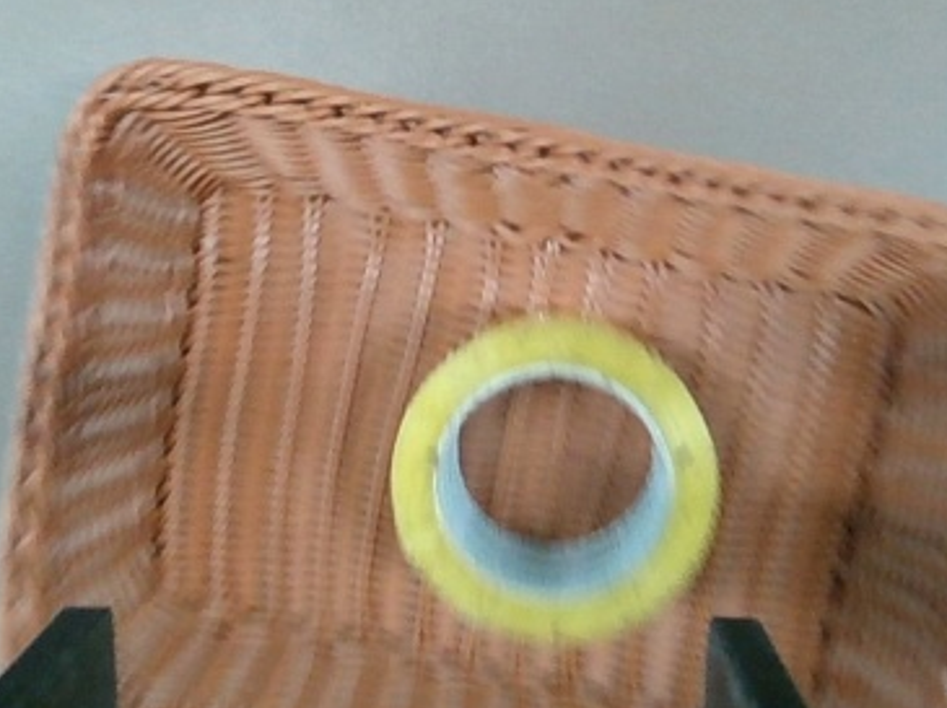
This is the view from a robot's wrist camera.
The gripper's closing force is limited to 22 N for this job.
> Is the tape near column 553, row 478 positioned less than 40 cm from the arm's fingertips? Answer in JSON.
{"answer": true}
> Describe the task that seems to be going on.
The gripper seems to be picking up a roll of tape from a basket or placing it there.
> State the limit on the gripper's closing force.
22 N
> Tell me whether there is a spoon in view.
No, there is no spoon in view.
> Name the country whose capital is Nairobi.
Kenya
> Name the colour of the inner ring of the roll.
Light blue
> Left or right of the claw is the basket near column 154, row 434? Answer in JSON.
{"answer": "left"}
